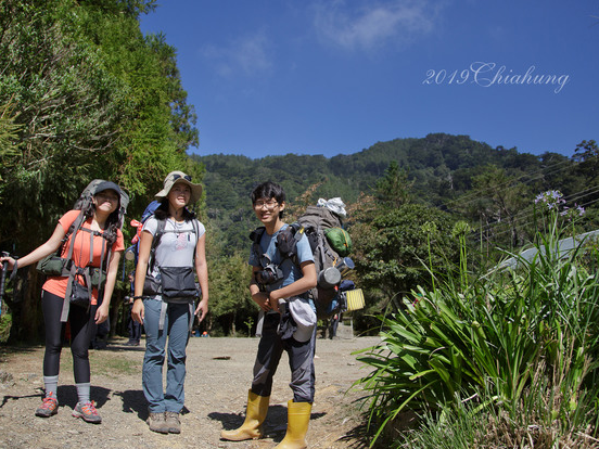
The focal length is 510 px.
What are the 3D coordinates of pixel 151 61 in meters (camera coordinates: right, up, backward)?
(-4.14, 4.57, -14.37)

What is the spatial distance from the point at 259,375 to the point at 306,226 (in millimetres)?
1235

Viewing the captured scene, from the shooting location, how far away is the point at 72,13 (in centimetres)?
1145

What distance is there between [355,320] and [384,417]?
31.3 metres

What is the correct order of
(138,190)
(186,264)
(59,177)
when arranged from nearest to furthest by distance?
1. (186,264)
2. (59,177)
3. (138,190)

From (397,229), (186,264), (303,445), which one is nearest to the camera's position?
(303,445)

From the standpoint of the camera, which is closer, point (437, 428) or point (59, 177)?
point (437, 428)

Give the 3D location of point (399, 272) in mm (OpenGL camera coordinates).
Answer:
(6429, -3090, -32590)

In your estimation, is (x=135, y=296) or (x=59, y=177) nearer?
(x=135, y=296)

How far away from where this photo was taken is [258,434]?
4162mm

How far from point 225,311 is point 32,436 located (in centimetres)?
3320

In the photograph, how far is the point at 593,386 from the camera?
7.86 feet

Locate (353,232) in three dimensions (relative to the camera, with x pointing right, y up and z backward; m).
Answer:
(3.61, -0.55, -34.20)

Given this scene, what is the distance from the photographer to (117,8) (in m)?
16.2

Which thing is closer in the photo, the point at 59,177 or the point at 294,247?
the point at 294,247

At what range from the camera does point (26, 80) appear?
31.9ft

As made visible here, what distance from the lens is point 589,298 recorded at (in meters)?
2.71

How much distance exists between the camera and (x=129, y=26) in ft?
49.1

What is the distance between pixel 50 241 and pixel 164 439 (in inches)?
74.6

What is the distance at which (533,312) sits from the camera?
8.93ft

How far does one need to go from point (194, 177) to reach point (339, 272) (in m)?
18.5

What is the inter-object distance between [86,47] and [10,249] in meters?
5.76

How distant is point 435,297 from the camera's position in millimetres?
3159
